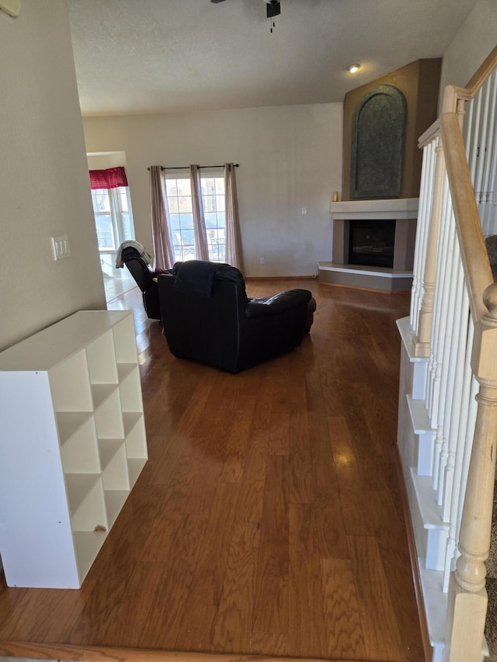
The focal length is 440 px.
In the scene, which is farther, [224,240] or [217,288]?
[224,240]

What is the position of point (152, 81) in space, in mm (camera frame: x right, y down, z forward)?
(-1224, -3181, 5555)

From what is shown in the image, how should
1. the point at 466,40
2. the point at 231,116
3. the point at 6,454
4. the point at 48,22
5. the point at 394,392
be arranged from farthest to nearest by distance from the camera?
the point at 231,116, the point at 466,40, the point at 394,392, the point at 48,22, the point at 6,454

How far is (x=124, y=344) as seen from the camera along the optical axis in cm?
219

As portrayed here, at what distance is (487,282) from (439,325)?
524 millimetres

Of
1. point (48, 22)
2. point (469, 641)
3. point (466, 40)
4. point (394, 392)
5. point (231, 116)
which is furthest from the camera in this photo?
point (231, 116)

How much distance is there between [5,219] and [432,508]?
1830mm

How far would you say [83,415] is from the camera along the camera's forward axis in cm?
171

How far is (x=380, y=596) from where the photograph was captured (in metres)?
1.50

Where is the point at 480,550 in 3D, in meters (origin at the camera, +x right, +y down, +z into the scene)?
(0.53, 0.50, 1.00)

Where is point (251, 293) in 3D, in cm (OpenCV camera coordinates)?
(4, -57, 669)

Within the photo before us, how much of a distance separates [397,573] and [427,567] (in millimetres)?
239

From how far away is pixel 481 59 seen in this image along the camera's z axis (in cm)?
392

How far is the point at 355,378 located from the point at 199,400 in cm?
121

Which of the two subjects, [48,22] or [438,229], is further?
[48,22]

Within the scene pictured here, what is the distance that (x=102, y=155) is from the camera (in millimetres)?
8102

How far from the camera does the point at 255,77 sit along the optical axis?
218 inches

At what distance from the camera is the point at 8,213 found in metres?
1.69

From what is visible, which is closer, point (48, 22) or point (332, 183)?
point (48, 22)

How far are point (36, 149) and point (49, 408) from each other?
1182 millimetres

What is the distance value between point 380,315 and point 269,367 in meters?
2.12

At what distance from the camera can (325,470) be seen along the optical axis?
2215 mm

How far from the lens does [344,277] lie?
690 centimetres
